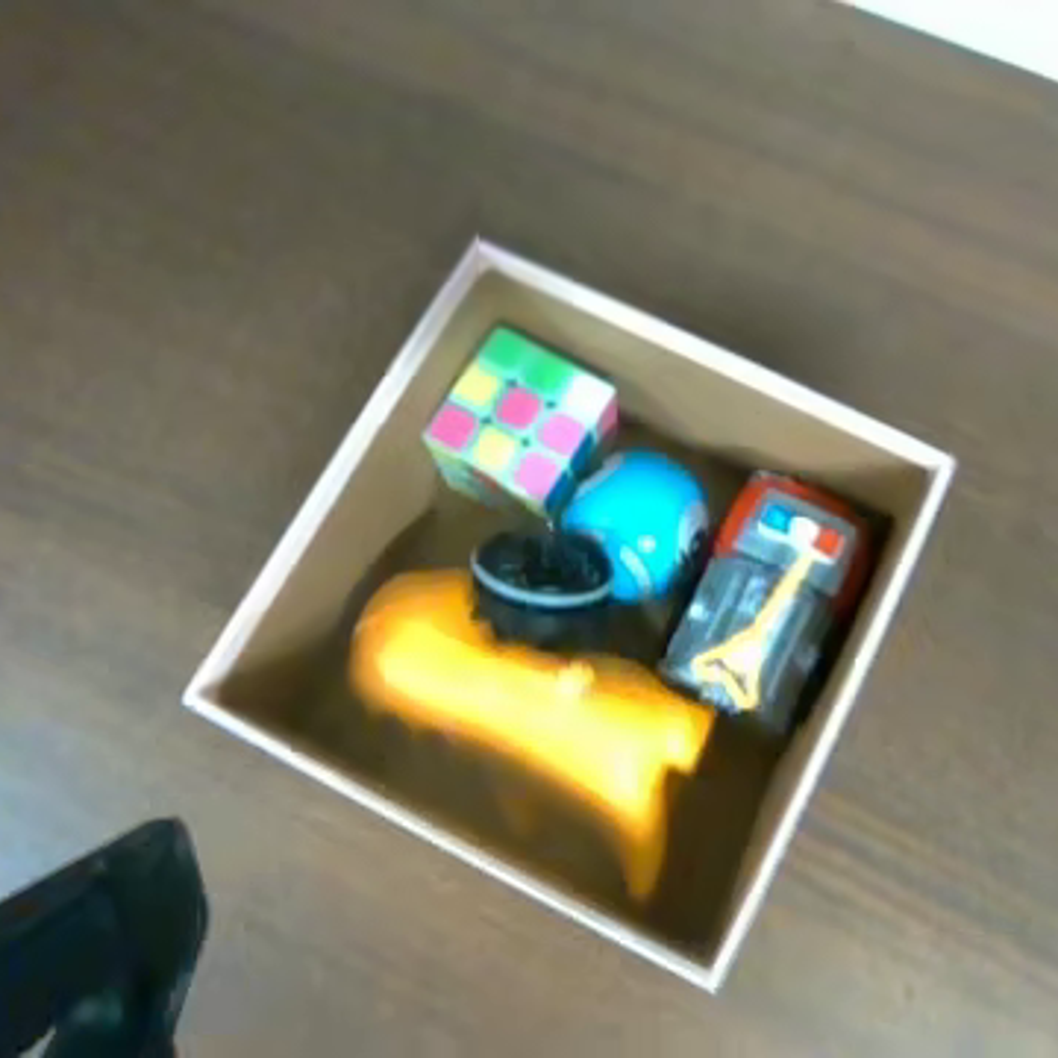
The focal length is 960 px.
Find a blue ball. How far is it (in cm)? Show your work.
Position in the image: (642, 521)
Edges: (577, 494), (691, 554)
Size in pixels = √((691 - 577)² + (554 - 494)²) = 129 px
Physical size ≈ 5.0 cm
Distance = focal length · physical size / size in pixels = 960 · 5.0 / 129 = 37.2 cm
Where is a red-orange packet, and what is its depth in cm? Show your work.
Position in the image: (521, 700)
Edges: (376, 592), (670, 803)
Size in pixels = √((670 - 376)² + (803 - 592)²) = 362 px
Physical size ≈ 13.3 cm
Distance = focal length · physical size / size in pixels = 960 · 13.3 / 362 = 35.3 cm
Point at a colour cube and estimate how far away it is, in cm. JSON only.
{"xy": [524, 415], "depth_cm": 37.6}
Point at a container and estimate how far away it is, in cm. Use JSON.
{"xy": [712, 354], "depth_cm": 34.4}
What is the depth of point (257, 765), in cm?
39.3
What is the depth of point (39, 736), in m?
0.39
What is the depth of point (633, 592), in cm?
36.9
